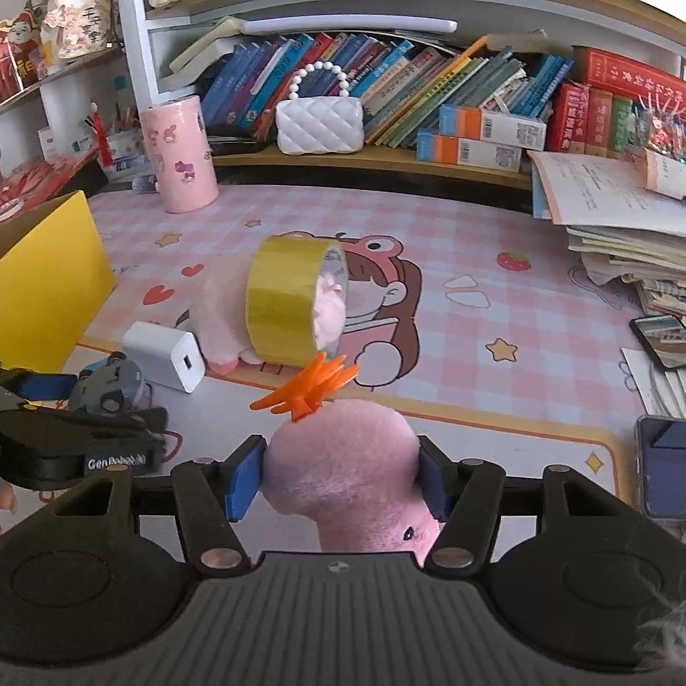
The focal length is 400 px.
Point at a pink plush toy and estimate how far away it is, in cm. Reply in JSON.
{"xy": [340, 465], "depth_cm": 11.5}
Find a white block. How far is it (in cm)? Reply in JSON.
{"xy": [167, 355], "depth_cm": 24.7}
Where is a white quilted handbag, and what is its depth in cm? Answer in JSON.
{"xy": [319, 124], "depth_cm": 50.0}
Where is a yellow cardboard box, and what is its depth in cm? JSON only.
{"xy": [40, 272], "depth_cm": 26.9}
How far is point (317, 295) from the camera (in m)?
0.226
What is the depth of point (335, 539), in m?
0.114
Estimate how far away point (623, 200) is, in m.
0.270
